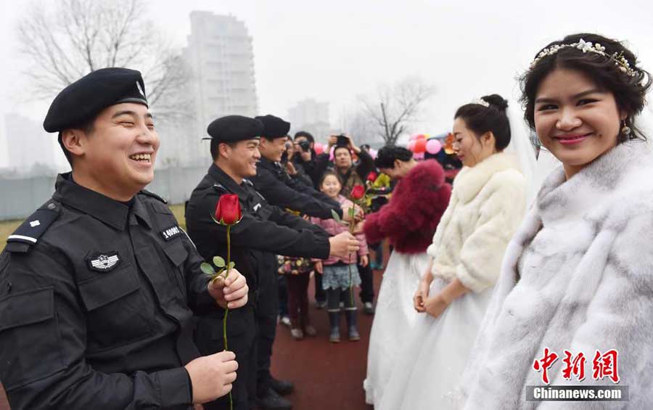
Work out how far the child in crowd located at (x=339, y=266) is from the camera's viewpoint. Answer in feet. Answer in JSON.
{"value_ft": 11.9}
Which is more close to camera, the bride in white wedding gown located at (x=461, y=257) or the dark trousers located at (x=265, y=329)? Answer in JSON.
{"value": "bride in white wedding gown"}
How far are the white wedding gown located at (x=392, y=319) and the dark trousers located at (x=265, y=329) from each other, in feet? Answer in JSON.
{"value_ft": 2.3}
